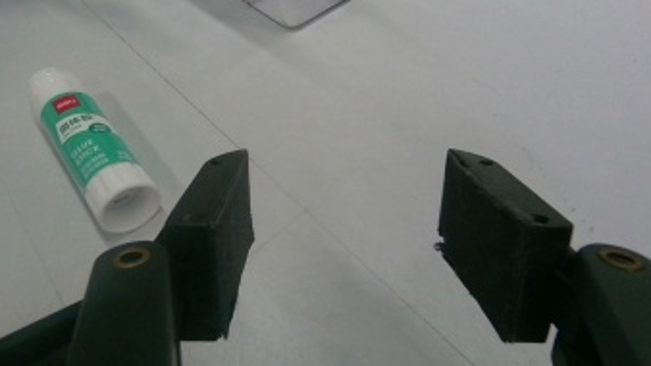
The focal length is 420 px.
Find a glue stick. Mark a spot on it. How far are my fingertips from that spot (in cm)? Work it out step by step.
Where the fingertips would meet: pixel (342, 183), depth ≈ 11.2 cm
Glue stick: pixel (116, 185), depth ≈ 15.7 cm
Forward = object depth - fingertip depth = 15.7 - 11.2 = 4.5 cm
Right of the fingertips ≈ -8.1 cm
Down from the fingertips ≈ 0.4 cm
Straight-line distance = √(forward² + right² + down²) = √(4.5² + (-8.1)² + 0.4²) = 9.3 cm
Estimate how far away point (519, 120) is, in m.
0.19
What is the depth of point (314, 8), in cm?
24.5
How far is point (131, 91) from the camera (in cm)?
22.7
